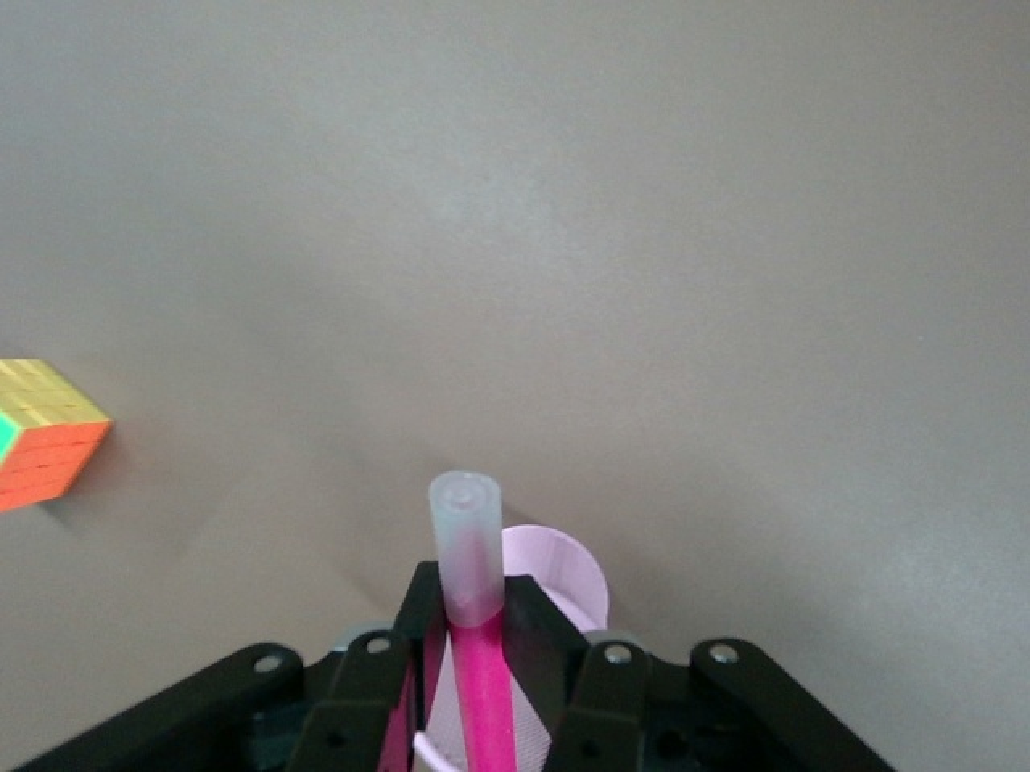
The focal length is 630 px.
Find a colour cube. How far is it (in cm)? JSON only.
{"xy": [50, 433], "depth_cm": 32.7}
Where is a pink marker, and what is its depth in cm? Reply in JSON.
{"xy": [478, 692], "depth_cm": 15.9}
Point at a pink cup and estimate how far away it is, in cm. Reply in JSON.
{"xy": [567, 566], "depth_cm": 32.8}
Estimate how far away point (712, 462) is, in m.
0.324
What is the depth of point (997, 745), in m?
0.314
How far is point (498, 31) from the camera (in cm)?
32.6
